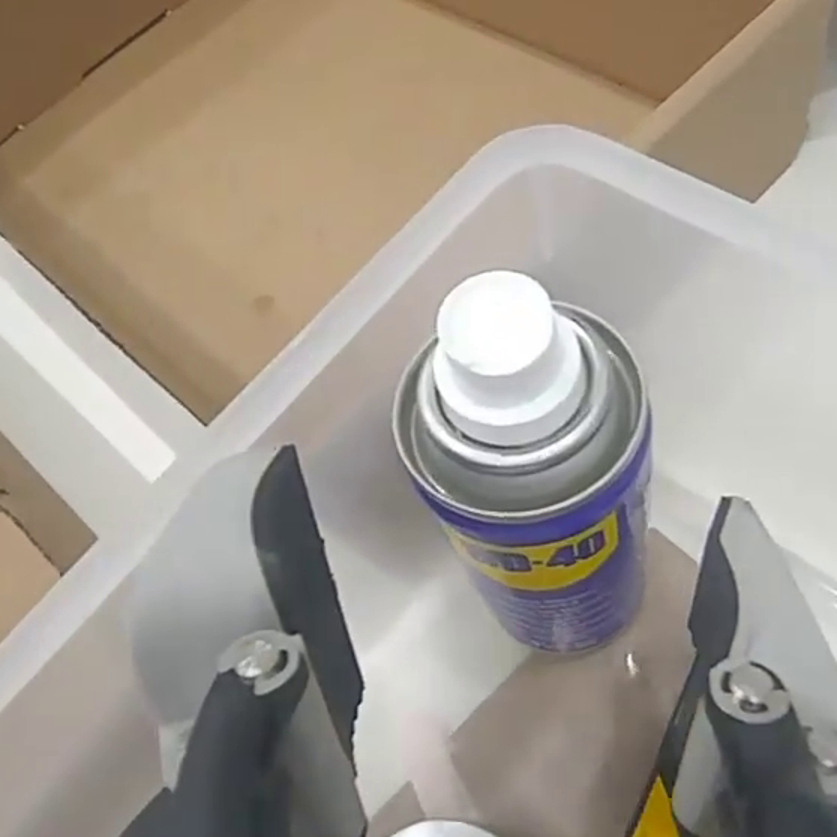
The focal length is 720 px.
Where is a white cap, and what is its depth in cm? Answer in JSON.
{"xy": [506, 366], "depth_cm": 10.0}
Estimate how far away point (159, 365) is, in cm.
26.2
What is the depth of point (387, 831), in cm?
18.5
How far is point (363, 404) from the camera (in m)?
0.14
